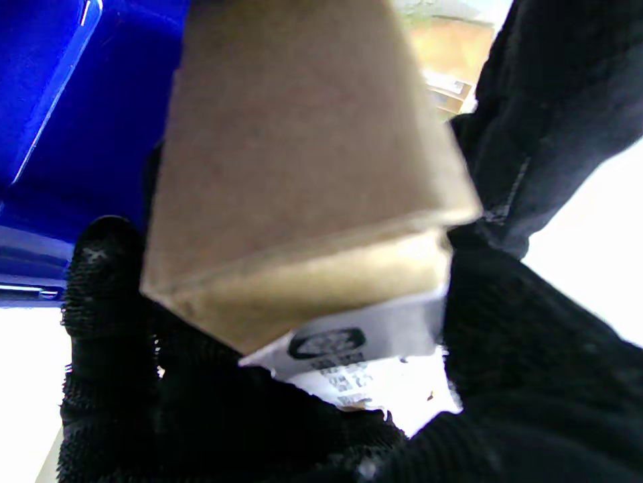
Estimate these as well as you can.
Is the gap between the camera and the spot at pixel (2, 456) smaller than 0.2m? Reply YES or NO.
NO
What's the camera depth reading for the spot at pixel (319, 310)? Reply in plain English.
Roughly 0.066m.
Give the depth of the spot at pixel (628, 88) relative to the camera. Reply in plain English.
0.079m.
